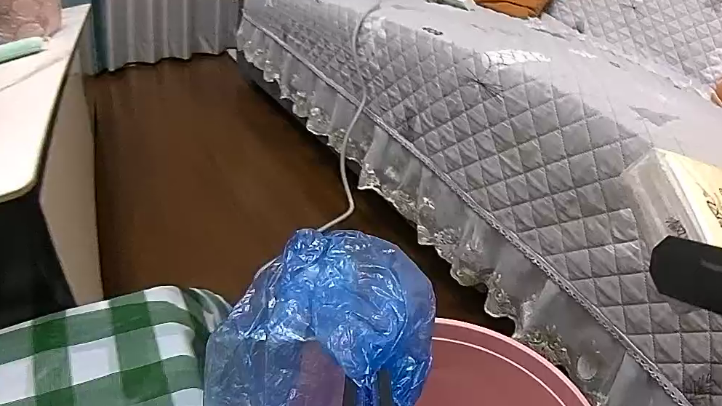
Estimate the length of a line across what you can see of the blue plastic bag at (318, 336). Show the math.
Real span: about 8.3 cm
Edge pixels: (204, 386), (431, 287)
Span in pixels = sqrt((431 - 204)^2 + (386 - 287)^2) = 248 px
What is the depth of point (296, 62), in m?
1.043
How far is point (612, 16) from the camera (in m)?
0.916
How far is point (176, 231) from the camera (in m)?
0.857
